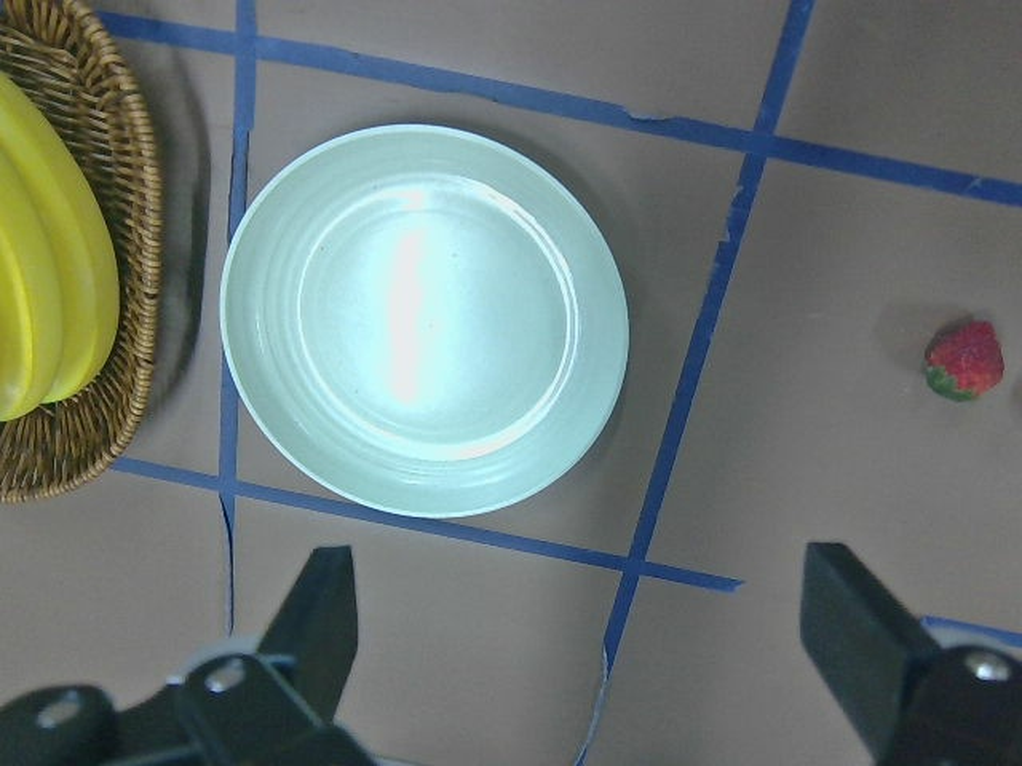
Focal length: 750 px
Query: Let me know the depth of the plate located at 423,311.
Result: 0.376 metres
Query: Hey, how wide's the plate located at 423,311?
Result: 0.196 metres
